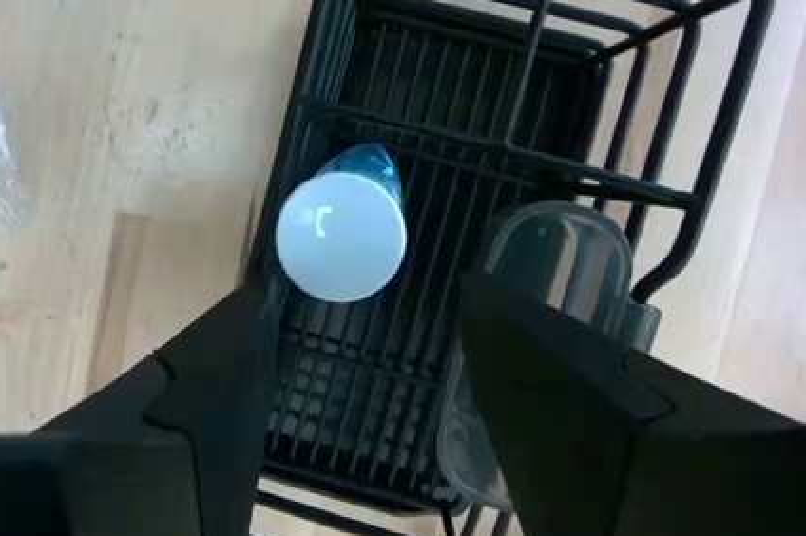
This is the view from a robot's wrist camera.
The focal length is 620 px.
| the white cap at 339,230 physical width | 2.2 centimetres |
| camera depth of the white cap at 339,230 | 10.6 centimetres |
